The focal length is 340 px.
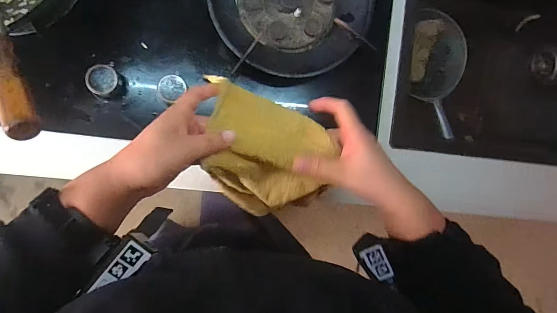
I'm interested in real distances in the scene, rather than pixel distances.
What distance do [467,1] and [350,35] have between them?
1.554 ft

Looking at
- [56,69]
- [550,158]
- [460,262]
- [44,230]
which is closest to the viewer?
[44,230]

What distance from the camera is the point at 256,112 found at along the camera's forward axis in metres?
0.400

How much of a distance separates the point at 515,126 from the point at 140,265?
1.159 metres

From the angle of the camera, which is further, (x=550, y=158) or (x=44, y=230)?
(x=550, y=158)

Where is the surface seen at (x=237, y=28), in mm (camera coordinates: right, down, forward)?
(-60, -187, 497)

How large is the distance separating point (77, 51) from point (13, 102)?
264 mm

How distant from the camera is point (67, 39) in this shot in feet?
1.585

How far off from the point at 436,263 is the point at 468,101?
0.612 m

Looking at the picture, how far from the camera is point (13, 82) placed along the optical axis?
27.1 cm

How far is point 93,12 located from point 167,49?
0.115 m

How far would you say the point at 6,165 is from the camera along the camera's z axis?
1.415 meters

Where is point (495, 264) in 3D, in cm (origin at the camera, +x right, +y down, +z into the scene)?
(22.1, 11.0, 35.8)

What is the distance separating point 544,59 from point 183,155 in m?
1.056

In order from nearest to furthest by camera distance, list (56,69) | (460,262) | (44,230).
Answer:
(44,230) < (460,262) < (56,69)

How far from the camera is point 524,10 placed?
770 millimetres

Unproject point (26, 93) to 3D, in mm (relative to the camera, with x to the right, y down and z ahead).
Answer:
(-205, -51, 275)

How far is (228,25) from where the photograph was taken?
19.45 inches

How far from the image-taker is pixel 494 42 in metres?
0.816

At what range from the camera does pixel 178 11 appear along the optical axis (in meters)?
0.498

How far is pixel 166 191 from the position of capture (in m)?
1.185

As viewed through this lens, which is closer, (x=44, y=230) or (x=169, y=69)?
(x=44, y=230)

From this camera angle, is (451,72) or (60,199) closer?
(60,199)
